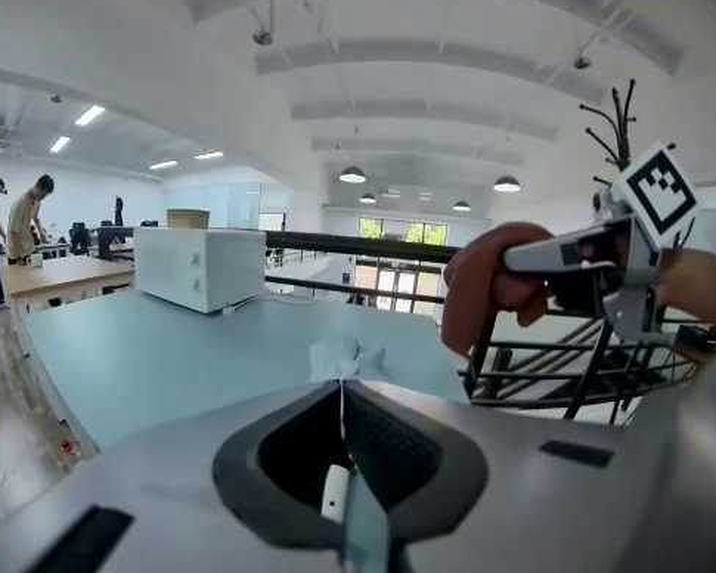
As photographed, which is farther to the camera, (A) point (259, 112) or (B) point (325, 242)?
(A) point (259, 112)

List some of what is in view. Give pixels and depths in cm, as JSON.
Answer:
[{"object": "umbrella", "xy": [346, 362], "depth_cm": 34.9}, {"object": "white box-shaped appliance", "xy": [197, 268], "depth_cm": 54.5}]

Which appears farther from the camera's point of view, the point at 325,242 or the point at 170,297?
the point at 325,242

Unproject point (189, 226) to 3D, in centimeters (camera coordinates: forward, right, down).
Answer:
(63.8, -58.6, -20.2)

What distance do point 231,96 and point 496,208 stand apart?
6731 mm

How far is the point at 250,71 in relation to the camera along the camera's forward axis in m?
2.43

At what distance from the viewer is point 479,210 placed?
5.77 meters

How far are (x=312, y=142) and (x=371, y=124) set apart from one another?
1750mm

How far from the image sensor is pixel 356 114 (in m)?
3.76

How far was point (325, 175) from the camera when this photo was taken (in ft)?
19.46

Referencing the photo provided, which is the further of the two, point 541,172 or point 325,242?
point 541,172

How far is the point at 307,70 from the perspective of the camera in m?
2.62

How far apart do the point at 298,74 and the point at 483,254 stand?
174.82 inches

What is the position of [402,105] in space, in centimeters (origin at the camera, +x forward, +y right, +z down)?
(354.0, 92.5, -349.9)

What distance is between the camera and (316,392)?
0.10 metres

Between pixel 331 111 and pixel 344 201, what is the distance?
2773 millimetres

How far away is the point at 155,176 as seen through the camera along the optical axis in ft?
13.81

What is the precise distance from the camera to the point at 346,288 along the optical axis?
1015 millimetres
